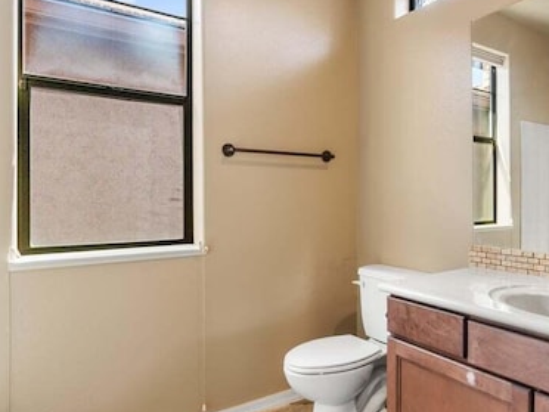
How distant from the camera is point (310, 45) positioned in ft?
8.57

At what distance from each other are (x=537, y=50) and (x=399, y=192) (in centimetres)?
99

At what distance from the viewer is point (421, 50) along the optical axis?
89.0 inches

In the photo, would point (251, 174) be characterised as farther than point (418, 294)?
Yes

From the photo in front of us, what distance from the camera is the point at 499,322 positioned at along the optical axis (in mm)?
1239

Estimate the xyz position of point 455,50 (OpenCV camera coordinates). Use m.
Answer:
(0.87, -0.75, 2.07)

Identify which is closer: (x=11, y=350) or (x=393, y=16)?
(x=11, y=350)

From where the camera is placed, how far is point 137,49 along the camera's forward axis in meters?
2.27

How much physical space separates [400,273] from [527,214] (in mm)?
700

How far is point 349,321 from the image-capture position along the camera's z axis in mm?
2741

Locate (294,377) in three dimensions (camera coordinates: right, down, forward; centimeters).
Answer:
(10, 76, 198)

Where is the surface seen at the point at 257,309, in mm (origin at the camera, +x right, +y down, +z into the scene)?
(-78, 559, 2466)

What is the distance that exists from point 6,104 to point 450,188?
1930 mm

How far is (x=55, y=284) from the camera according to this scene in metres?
2.04

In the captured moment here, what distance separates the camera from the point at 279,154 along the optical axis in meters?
2.50

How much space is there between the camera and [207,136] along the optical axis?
2.32 m

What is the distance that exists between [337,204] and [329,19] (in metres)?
1.10

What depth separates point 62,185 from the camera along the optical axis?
2.10 meters

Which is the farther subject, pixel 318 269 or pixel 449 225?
pixel 318 269

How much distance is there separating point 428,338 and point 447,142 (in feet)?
3.48

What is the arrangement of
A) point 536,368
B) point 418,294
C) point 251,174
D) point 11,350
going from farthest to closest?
point 251,174 → point 11,350 → point 418,294 → point 536,368

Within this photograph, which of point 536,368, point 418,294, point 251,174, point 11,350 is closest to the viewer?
point 536,368

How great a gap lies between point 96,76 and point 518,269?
2.05 m
